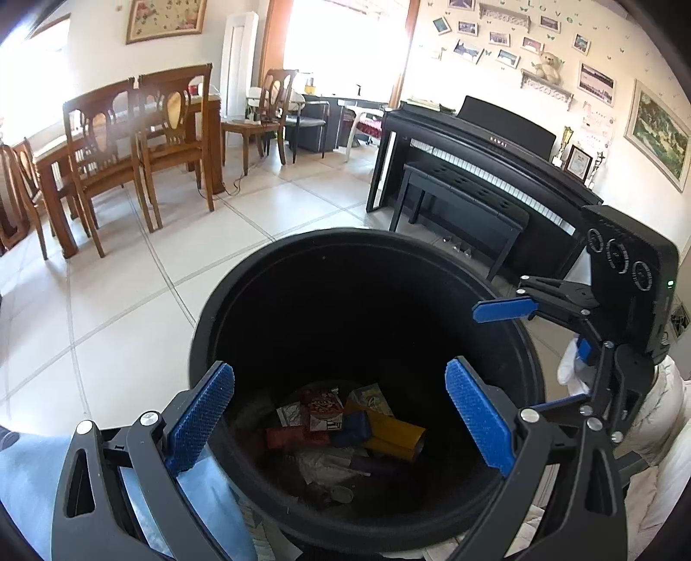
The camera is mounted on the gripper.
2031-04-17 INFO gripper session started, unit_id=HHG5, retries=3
So which is further, the piano at pixel (x=497, y=147) or the trash at pixel (x=346, y=423)?
Answer:
piano
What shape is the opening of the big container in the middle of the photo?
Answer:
Its opening is round.
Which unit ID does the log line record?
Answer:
HHG5
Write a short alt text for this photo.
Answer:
A gripper with blue pads is held over a black bin with a few pieces of litter inside, in a room with a piano and a dining table.
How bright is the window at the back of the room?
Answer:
Very bright and washed out
